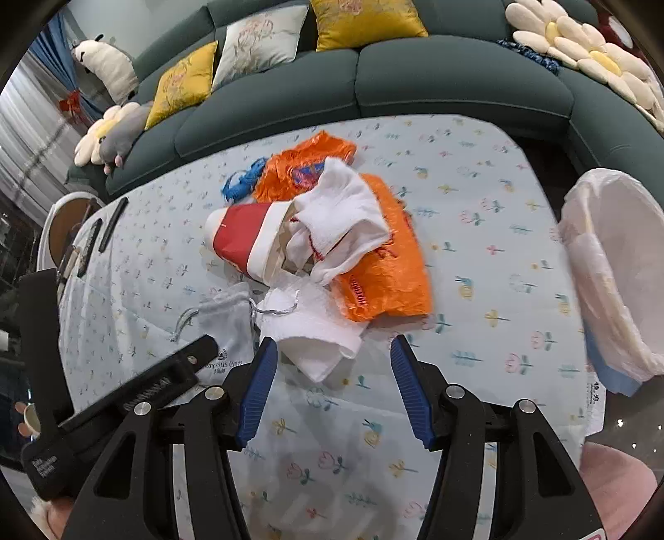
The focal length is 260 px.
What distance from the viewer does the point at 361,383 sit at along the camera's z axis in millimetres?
181

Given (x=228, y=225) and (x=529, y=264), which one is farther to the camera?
(x=228, y=225)

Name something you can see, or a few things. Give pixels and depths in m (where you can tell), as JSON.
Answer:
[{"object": "lined bin", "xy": [614, 274]}, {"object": "grey drawstring pouch", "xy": [228, 320], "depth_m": 0.237}, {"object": "orange plastic bag", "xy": [386, 266], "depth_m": 0.181}, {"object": "white cloth", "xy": [345, 216], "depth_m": 0.188}]

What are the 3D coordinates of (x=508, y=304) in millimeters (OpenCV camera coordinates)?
(141, 20, 173)

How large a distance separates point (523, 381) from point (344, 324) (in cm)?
15.0

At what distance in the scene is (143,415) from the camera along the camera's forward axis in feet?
0.19

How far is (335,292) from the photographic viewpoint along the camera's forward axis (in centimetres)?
20.0

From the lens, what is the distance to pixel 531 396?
137mm

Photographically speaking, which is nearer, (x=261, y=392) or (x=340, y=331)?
(x=261, y=392)

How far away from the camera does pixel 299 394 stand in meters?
0.19

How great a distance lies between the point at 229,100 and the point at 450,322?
963 millimetres

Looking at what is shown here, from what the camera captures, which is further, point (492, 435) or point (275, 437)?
point (275, 437)

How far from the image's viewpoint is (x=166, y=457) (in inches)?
2.24

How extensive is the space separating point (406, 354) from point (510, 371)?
11.9 centimetres

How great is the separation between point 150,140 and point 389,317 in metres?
1.26

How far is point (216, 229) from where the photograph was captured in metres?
0.24

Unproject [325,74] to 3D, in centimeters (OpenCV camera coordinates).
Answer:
(-2.6, -60.8, 59.0)

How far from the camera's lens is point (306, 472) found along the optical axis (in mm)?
158
